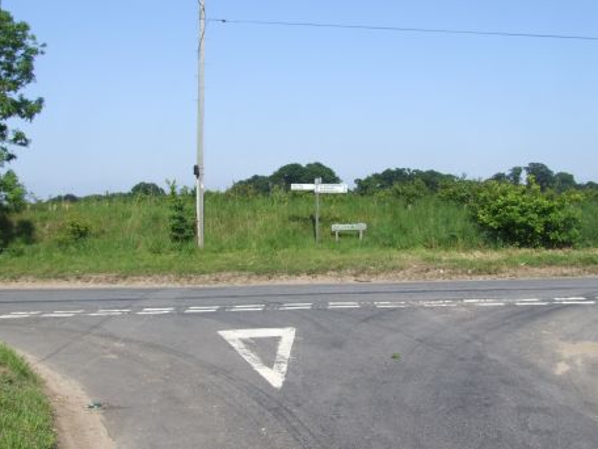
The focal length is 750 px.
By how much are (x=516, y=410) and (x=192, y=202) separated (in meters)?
20.2

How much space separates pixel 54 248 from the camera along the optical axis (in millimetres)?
23017

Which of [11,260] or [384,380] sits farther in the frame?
[11,260]

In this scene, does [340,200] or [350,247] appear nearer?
[350,247]

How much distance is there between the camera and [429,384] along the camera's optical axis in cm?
799

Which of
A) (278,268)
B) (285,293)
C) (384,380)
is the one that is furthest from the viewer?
(278,268)

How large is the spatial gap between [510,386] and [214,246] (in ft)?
50.9

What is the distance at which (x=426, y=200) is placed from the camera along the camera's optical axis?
2762 centimetres

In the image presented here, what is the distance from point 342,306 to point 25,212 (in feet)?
55.0

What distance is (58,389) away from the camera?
8.12 m

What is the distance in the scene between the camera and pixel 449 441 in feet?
20.2

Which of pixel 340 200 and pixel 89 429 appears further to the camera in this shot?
pixel 340 200

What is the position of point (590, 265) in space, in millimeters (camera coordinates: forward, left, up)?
(19558, -7653, -1084)

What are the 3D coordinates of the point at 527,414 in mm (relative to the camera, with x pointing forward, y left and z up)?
(6911, -2131, -1765)

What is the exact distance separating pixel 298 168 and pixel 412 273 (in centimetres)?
4146

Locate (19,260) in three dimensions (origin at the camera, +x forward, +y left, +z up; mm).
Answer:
(20730, 7697, -996)

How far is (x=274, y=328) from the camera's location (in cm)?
1123

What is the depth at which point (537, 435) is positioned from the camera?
6.31m

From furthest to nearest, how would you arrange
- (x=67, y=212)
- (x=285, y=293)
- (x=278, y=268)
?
(x=67, y=212)
(x=278, y=268)
(x=285, y=293)

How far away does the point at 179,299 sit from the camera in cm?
1472

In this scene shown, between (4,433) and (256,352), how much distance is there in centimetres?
443

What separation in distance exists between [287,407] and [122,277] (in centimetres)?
1221

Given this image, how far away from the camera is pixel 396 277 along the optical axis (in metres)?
18.4
